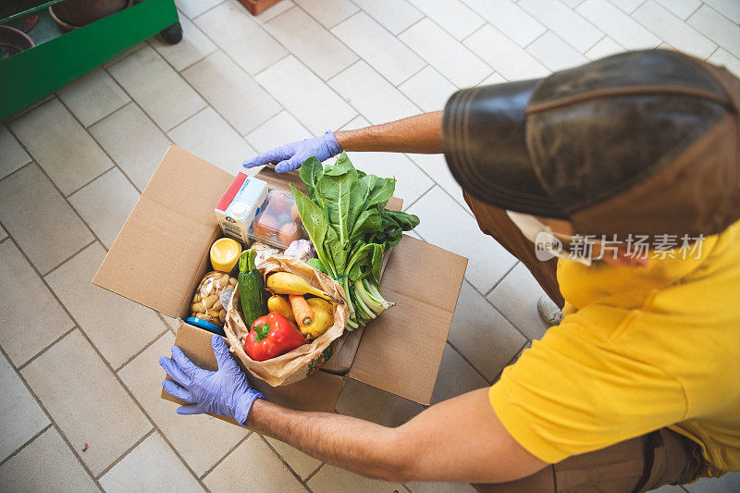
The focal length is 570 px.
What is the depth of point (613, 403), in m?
0.83
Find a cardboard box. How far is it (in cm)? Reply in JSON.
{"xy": [184, 259], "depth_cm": 114.8}
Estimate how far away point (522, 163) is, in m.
0.78
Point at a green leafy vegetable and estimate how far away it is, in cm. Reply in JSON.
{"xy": [351, 230], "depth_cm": 115.9}
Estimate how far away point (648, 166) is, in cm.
71.3
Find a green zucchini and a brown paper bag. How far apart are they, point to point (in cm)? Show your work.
Green zucchini: at (251, 289), depth ≈ 107.2 cm
Brown paper bag: at (301, 354), depth ≈ 102.8 cm
Difference across the image ≈ 15.3 cm
Depth difference = 107.2 - 102.8 = 4.4 cm
Total distance = √(difference across the image² + depth difference²) = √(15.3² + 4.4²) = 15.9 cm
